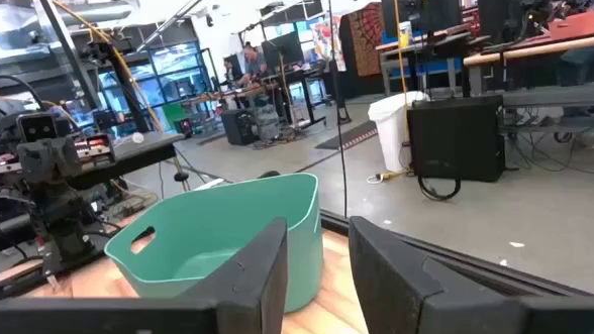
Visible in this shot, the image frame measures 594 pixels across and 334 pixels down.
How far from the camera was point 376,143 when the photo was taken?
3.56 metres

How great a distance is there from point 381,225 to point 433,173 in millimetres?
637

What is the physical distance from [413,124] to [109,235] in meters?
2.07

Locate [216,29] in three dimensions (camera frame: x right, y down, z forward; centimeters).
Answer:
(-128.2, -218.6, 520.3)

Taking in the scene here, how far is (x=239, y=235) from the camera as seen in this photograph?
53.1 cm

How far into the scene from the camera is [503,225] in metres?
1.75

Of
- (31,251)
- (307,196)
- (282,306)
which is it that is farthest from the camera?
(31,251)

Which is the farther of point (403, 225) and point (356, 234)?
point (403, 225)

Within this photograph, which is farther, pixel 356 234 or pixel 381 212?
pixel 381 212

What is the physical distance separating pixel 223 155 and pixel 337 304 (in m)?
4.26

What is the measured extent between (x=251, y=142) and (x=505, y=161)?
131.43 inches

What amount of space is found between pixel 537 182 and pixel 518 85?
0.70m

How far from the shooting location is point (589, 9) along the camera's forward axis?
1.97m

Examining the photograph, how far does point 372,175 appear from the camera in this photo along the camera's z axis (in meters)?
2.81

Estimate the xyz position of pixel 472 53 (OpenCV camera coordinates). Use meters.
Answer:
(1.313, -0.849, 2.477)

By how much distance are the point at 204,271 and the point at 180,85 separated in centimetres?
519.2

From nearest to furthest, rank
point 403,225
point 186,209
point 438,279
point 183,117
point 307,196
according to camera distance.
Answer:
point 438,279 < point 307,196 < point 186,209 < point 403,225 < point 183,117

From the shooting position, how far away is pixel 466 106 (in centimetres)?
210.4

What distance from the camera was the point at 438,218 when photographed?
1971 millimetres

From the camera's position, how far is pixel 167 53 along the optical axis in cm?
503.8

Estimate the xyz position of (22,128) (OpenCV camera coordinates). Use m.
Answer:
(-0.445, -0.062, 0.518)

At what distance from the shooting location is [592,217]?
1.65 m

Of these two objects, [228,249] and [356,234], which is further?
[228,249]
